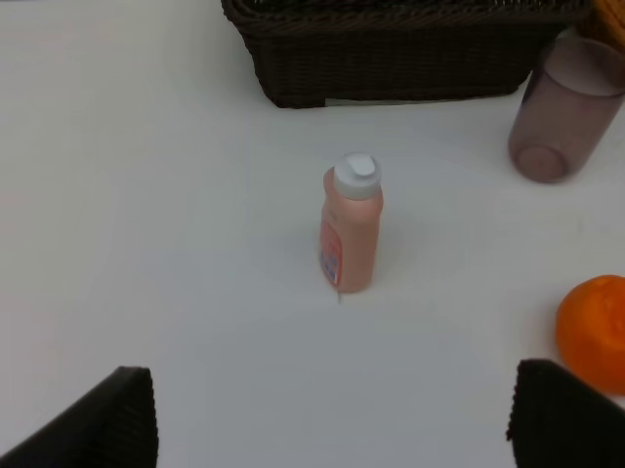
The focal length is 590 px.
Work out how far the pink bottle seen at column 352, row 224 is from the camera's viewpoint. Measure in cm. Maybe 35.7 centimeters.
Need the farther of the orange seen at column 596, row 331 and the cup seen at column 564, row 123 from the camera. the cup
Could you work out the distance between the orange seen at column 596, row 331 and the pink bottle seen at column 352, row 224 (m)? Straight line: 0.153 meters.
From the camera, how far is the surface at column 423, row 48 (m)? Approximately 0.478 meters.
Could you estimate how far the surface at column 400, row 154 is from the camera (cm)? The depth is 49.8 centimeters.
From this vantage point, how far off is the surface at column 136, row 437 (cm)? 10.3 centimeters or so.
